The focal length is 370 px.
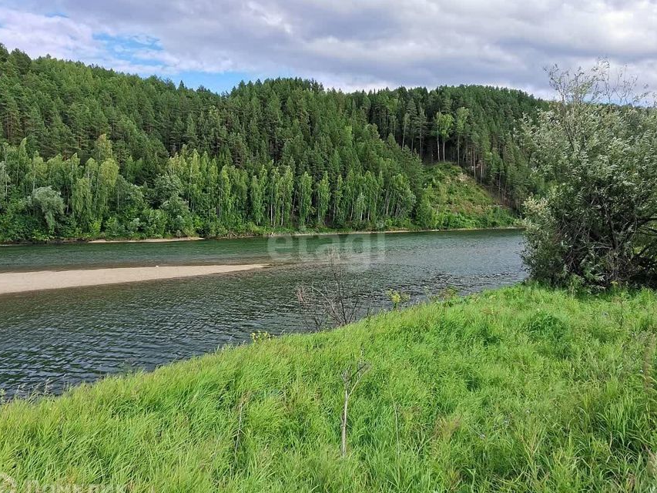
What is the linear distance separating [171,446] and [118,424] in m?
0.75

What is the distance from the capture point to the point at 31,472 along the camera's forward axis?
10.6 ft

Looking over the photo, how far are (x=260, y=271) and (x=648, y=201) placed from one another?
28.5 metres

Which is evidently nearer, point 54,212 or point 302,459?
point 302,459

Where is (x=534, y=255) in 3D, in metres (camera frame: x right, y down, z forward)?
(8.61, 0.38, 15.36)

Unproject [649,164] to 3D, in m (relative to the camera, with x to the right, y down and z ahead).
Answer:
(10.18, -2.59, 11.64)

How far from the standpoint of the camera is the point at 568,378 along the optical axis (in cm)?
562

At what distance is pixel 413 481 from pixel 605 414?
2106 millimetres

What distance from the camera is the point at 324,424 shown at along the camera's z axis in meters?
4.61

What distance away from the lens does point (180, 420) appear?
4497mm

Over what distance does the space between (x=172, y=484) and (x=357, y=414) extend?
8.25 feet

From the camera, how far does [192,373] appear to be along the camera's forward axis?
19.8 feet

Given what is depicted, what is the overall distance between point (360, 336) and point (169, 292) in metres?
21.2

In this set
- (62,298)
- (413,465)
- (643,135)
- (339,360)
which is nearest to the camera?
(413,465)

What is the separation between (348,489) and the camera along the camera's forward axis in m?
3.26

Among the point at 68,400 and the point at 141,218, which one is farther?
the point at 141,218

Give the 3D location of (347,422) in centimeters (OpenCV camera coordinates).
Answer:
(25, 227, 471)

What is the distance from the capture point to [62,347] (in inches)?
597

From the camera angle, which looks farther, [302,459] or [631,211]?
[631,211]

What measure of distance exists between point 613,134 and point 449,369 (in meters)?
12.1

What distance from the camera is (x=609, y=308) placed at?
9.37 meters

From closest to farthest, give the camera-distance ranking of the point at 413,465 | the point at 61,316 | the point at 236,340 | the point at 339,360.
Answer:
the point at 413,465 < the point at 339,360 < the point at 236,340 < the point at 61,316

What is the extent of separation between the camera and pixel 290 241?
7454 cm
